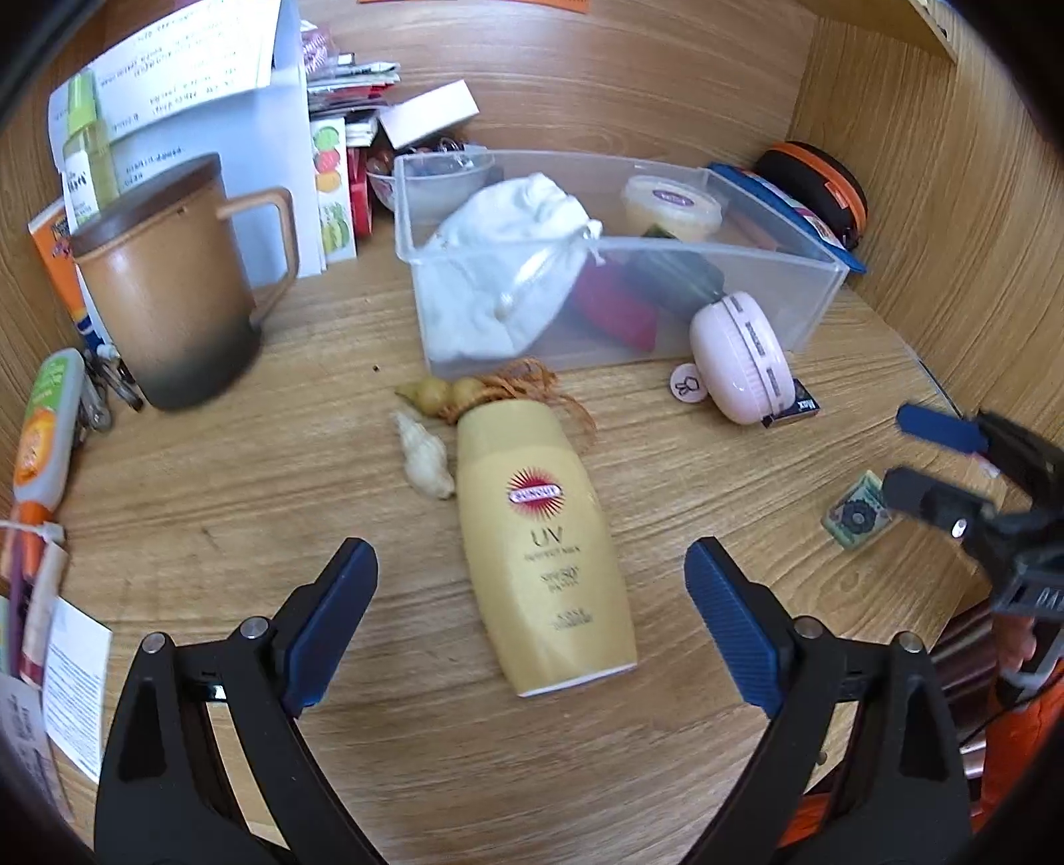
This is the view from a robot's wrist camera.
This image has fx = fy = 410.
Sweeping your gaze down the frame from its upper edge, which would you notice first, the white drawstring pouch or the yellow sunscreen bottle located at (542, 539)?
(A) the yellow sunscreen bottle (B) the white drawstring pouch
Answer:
(B) the white drawstring pouch
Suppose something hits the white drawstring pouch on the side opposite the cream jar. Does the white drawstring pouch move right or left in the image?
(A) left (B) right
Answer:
(B) right
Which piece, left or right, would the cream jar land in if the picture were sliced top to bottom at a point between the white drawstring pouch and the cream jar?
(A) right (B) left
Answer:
(A) right
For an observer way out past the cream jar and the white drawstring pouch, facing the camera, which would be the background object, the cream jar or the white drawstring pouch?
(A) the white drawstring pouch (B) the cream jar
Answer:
(A) the white drawstring pouch
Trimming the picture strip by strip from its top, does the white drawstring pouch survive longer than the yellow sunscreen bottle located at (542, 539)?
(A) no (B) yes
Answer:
(A) no
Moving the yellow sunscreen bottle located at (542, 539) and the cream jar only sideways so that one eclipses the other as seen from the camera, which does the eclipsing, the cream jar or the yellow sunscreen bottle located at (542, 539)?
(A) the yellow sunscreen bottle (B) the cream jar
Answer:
(A) the yellow sunscreen bottle
